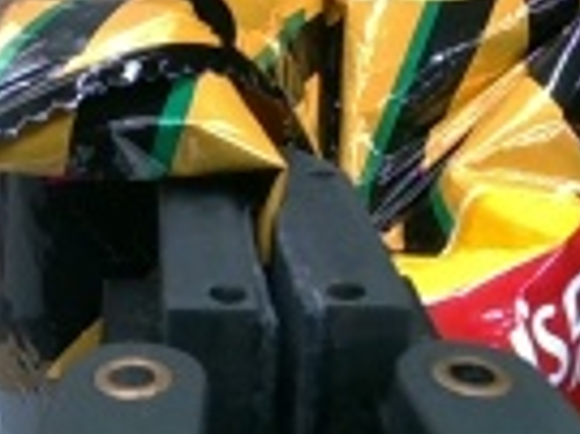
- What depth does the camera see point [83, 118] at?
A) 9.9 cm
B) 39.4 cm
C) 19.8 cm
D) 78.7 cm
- A
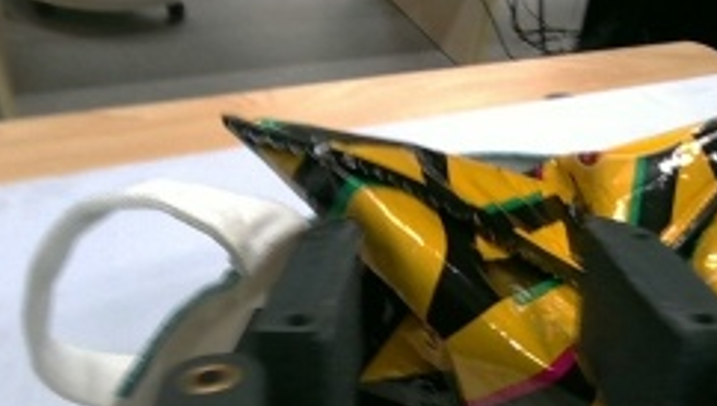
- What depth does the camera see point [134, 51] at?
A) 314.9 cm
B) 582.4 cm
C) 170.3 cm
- C
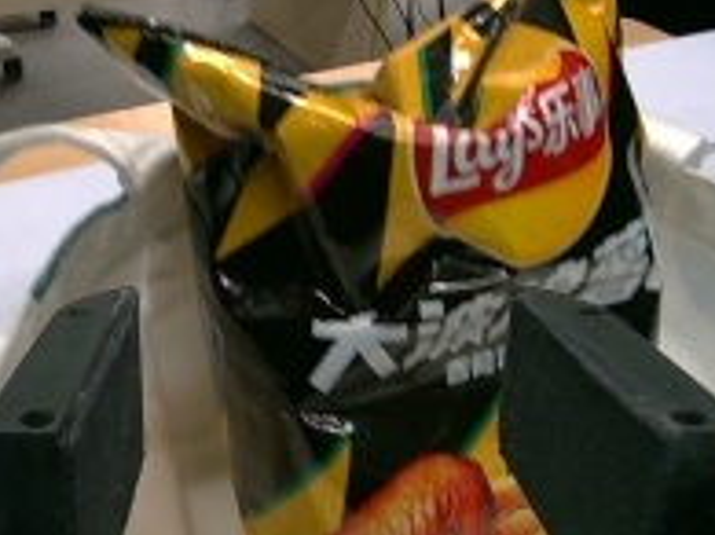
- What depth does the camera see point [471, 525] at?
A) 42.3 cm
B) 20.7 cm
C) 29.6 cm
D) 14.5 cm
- B
